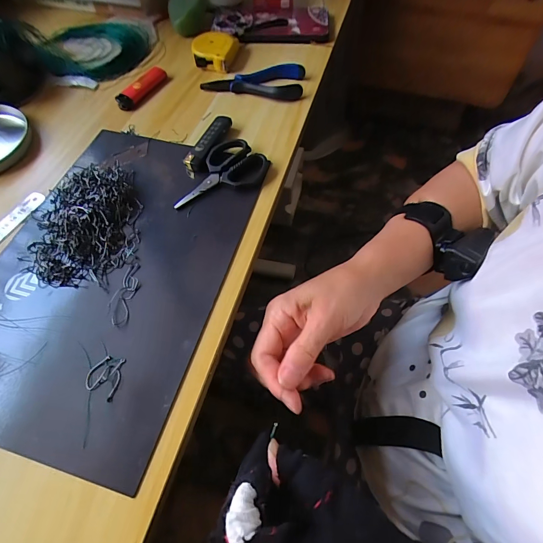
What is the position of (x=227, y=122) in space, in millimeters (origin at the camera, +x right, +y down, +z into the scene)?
(-48, -164, 358)

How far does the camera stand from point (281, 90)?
1.277ft

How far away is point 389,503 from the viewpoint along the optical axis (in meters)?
0.380

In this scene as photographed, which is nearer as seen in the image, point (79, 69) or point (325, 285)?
point (325, 285)

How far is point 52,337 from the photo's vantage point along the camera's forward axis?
252mm

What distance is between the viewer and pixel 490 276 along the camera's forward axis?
267 millimetres

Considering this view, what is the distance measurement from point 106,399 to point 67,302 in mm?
93

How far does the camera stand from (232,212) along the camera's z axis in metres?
0.316

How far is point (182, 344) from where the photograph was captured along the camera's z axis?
9.74 inches

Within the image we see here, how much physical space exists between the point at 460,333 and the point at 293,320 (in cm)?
17.3

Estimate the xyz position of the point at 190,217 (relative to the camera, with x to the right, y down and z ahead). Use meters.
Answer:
(-0.076, -0.050, 0.306)

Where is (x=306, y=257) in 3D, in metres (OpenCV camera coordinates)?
(0.136, -0.055, 1.251)

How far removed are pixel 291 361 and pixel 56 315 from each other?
19.2 cm

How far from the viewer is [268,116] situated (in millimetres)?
382

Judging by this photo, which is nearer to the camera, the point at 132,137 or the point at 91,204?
the point at 91,204

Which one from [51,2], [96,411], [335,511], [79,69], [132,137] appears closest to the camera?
[335,511]

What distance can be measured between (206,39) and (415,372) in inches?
19.17

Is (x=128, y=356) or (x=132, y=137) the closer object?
(x=128, y=356)

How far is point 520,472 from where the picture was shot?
0.696 ft

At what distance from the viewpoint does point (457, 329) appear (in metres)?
0.327

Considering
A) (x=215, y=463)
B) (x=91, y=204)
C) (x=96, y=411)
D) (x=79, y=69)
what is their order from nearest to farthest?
(x=96, y=411) < (x=91, y=204) < (x=79, y=69) < (x=215, y=463)

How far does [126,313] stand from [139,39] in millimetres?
411

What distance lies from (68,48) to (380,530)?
0.626 m
